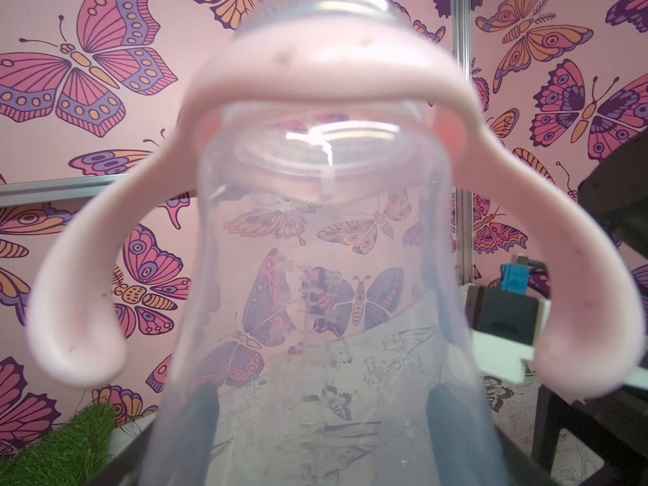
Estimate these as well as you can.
Q: Is the point at (260, 238) nearer the camera than the point at (100, 123) is? Answer yes or no.
A: yes
Q: Is the point at (106, 110) nearer the camera than the point at (391, 236) is? Answer yes or no.
A: no
Q: Is the point at (473, 294) nearer the camera than the point at (45, 402) is? Answer yes or no.
A: yes
Q: How far from the point at (260, 238) is the point at (473, 294) (cm)?
A: The point at (473, 294) and the point at (260, 238) are 13.8cm apart.
Q: So how far away from us is the point at (171, 90) in this picture (cm)?
A: The point at (171, 90) sits 49.6cm from the camera.
